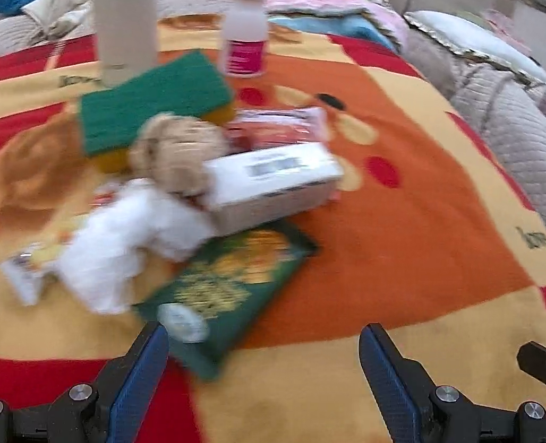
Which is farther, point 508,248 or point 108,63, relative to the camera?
point 108,63

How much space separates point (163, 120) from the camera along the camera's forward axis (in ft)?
0.49

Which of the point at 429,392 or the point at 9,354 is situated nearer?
the point at 429,392

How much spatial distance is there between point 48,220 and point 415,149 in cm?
29.4

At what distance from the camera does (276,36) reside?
1.365ft

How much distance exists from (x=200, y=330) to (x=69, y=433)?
0.09 meters

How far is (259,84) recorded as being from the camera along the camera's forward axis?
12.08 inches

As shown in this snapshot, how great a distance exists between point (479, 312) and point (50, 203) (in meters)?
0.29

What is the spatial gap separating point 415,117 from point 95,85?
335mm

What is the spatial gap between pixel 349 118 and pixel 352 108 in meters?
0.03

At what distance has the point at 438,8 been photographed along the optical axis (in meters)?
1.31

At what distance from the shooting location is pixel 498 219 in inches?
9.35

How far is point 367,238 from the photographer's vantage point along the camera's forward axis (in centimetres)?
20.1

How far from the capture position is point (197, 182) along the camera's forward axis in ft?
0.49

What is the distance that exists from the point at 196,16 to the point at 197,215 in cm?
43.0

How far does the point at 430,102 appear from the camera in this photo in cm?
36.6

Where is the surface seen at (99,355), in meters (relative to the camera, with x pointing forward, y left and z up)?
(0.130, 0.082, -0.062)

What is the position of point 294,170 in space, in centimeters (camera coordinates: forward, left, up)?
(16.9, -1.1, 2.7)

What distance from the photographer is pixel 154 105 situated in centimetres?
18.4

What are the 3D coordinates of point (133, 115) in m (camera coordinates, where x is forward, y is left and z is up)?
(0.180, 0.085, 0.067)

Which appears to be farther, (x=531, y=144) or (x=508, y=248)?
(x=531, y=144)

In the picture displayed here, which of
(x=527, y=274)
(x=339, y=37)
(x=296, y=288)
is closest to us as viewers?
(x=296, y=288)

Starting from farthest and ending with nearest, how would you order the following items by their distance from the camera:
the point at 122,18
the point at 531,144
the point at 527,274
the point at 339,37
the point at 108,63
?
the point at 531,144, the point at 339,37, the point at 108,63, the point at 122,18, the point at 527,274
